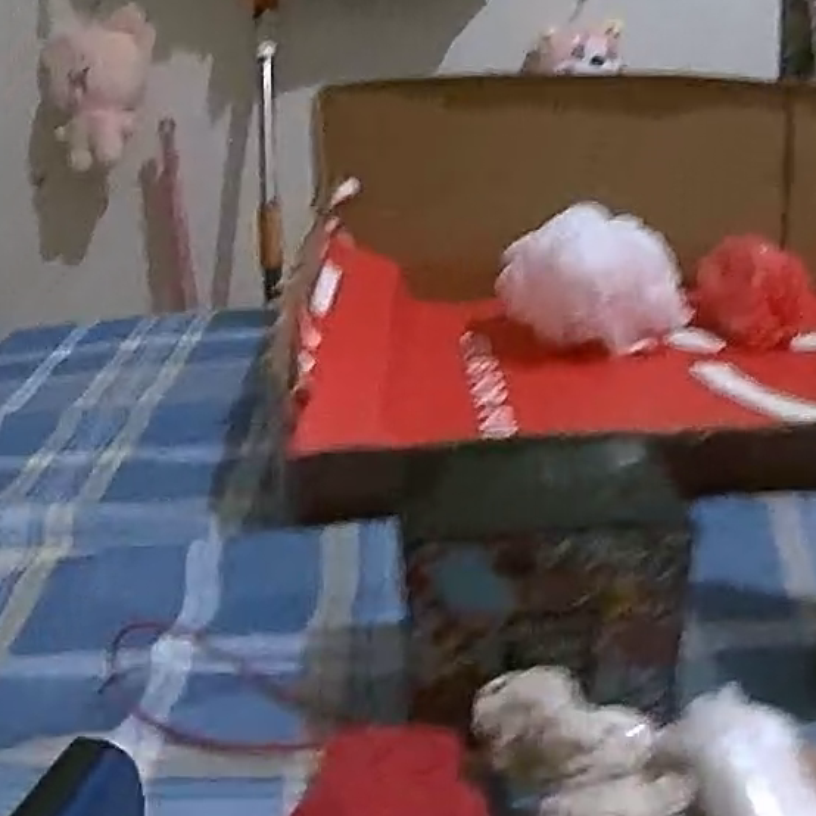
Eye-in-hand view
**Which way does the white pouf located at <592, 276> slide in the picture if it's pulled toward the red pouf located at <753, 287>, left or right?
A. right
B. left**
A

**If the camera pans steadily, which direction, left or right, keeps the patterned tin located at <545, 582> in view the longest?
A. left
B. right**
B

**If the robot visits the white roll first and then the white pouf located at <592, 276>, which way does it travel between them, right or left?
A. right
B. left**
B

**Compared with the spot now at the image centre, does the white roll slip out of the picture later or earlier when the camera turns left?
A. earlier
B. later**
A

